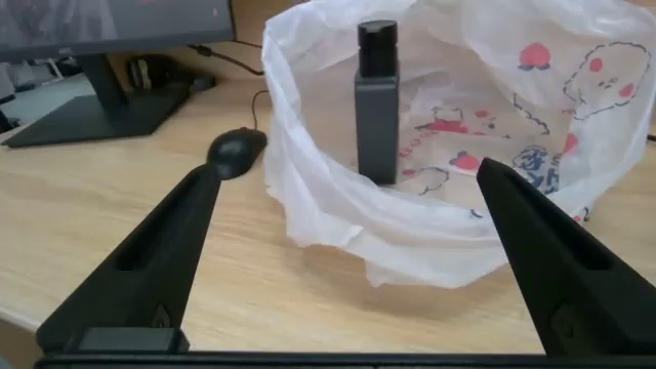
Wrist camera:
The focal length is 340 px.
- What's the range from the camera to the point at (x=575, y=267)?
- About 7.6 centimetres
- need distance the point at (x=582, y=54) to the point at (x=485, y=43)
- About 8.7 centimetres
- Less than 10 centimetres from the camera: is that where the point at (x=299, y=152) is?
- No
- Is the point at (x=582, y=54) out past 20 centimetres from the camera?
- Yes
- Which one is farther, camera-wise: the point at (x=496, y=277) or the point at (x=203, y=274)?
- The point at (x=203, y=274)
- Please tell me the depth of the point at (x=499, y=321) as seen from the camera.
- About 20.4 centimetres
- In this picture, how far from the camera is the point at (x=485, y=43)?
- About 34.8 centimetres
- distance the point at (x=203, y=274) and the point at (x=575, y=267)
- About 24.9 centimetres
